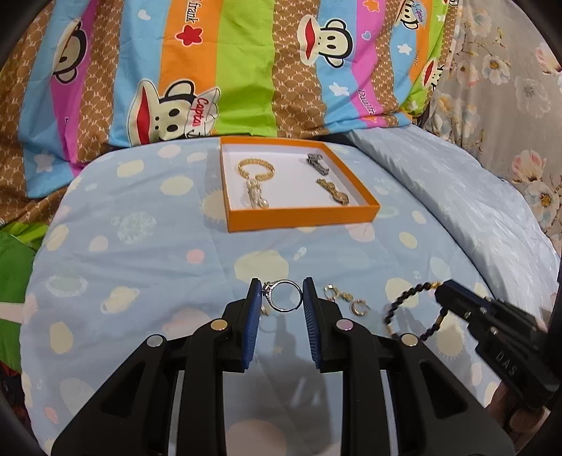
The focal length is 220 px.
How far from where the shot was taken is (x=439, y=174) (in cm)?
45.6

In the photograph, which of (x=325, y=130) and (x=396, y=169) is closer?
(x=396, y=169)

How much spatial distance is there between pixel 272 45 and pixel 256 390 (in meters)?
0.655

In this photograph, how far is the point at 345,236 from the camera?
26.8cm

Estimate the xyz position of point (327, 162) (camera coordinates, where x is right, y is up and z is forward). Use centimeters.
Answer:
(9.1, 12.8, 40.1)

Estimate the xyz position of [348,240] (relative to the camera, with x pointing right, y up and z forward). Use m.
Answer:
(0.086, -0.016, 0.264)

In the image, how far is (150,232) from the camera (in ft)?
0.708

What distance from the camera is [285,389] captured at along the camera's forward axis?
13.5 centimetres

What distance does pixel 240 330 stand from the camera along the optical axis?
76mm

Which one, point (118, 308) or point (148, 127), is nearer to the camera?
point (118, 308)

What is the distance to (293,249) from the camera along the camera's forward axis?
238mm

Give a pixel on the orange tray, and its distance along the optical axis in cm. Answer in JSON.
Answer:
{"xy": [302, 215], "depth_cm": 24.9}

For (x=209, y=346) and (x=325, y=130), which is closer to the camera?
(x=209, y=346)

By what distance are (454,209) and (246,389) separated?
46.8 cm

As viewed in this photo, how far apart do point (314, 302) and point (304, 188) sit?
25.4 centimetres

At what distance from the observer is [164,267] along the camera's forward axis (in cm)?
19.1

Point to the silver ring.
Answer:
[283, 295]

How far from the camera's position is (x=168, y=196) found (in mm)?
263

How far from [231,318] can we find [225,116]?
0.477 m
